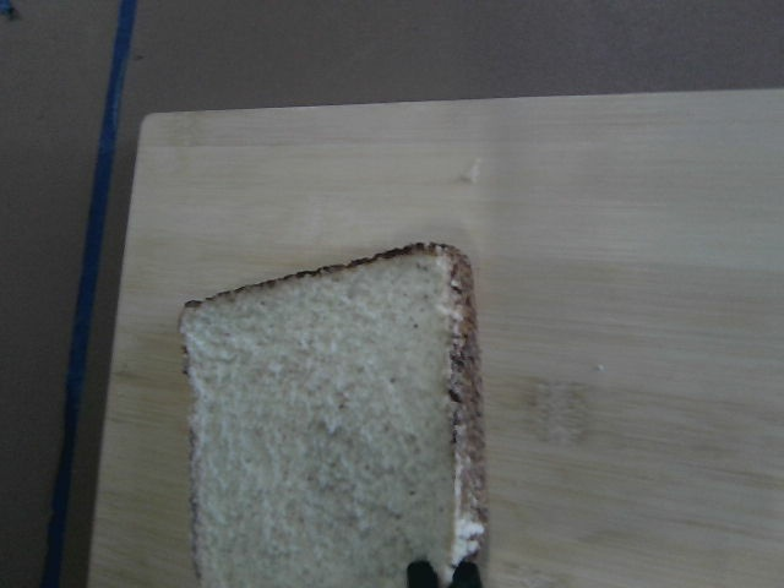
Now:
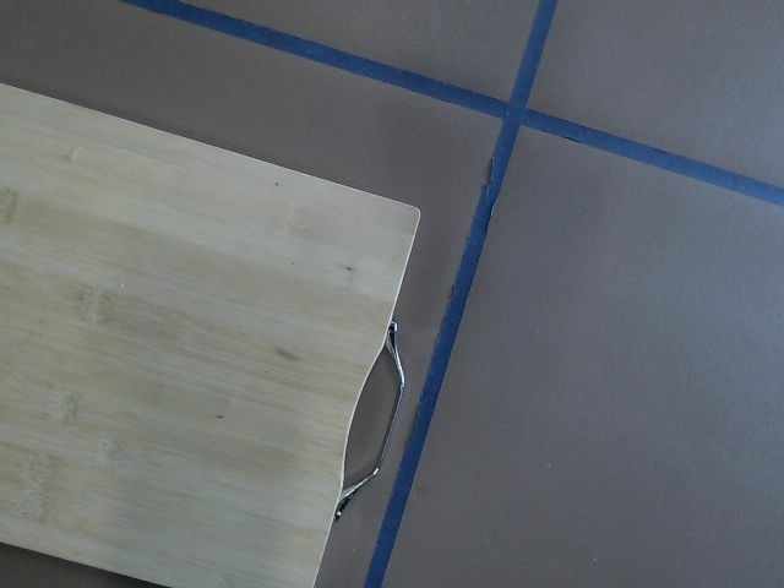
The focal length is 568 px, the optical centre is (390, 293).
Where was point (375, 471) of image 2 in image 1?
out of view
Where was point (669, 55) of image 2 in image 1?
out of view
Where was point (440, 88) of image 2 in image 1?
out of view
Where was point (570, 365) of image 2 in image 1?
out of view
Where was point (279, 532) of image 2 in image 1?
out of view
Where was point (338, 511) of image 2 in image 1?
out of view
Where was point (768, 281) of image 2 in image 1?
out of view
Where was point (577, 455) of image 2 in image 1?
out of view
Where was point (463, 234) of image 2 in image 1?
out of view
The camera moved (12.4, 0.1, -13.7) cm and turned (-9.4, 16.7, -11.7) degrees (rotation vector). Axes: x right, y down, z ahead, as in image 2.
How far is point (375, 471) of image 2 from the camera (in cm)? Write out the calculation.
Match in image 1: out of view, so can't triangulate
Depth by eye ≈ 32.8 cm
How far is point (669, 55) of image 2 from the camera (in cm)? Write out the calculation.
Match in image 1: out of view, so can't triangulate
Depth by eye ≈ 33.6 cm
